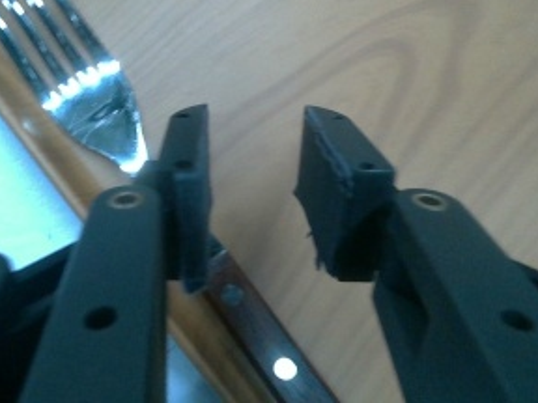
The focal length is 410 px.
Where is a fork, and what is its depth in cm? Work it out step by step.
Pixel: (81, 86)
Opposite edges: (24, 77), (88, 28)
Apparent span = √((88 − 24)² + (77 − 28)²) = 81 px
Physical span ≈ 2.3 cm
Distance from the camera = focal length × physical span / apparent span = 410 × 2.3 / 81 = 11.6 cm
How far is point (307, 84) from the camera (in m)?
0.133
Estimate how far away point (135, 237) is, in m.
0.069
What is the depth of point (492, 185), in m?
0.145
